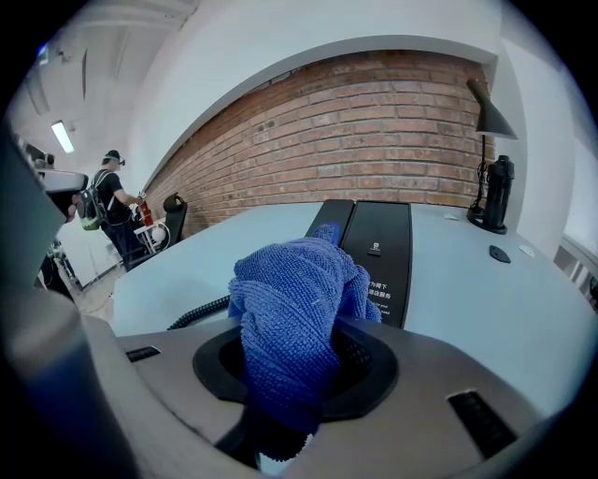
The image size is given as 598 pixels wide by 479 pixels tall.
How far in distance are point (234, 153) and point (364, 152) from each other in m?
0.779

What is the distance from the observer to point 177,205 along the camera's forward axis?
3.561 feet

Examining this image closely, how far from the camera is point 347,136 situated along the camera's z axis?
51.0cm

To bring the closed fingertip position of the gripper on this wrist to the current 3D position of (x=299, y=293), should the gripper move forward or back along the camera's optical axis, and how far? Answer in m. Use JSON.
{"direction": "back", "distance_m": 0.036}

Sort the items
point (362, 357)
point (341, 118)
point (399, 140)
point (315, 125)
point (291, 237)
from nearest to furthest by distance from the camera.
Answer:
1. point (362, 357)
2. point (291, 237)
3. point (399, 140)
4. point (341, 118)
5. point (315, 125)

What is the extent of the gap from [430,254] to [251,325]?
0.303m

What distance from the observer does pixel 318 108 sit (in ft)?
1.627

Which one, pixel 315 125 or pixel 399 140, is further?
pixel 315 125

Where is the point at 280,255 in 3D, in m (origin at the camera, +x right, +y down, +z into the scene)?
(-0.012, 0.011, 0.088)

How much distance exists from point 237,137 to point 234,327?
1.006m

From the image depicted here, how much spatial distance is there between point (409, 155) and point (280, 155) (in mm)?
603

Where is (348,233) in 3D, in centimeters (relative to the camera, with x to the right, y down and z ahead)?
(5.6, -0.6, 15.3)

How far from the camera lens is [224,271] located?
26.1cm

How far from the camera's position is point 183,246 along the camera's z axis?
419 mm

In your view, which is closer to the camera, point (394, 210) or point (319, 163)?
point (394, 210)

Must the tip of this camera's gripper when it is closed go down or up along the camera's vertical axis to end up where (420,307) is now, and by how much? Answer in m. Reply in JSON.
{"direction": "down", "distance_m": 0.030}

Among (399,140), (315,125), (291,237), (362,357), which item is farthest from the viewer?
(315,125)

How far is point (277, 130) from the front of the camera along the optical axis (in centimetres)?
61.8

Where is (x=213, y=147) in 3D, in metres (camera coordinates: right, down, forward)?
(-0.632, -0.675, 0.841)

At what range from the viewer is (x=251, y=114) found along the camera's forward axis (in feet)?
2.053

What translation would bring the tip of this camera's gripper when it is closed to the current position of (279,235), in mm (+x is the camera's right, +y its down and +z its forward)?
(-45, -62, 274)

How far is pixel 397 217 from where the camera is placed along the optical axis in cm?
14.3

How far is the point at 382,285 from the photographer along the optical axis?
4.19 inches

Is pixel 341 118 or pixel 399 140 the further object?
pixel 341 118

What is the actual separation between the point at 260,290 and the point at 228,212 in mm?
1145

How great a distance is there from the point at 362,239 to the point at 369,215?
0.123 ft

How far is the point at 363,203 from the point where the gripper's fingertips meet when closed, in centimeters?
15.3
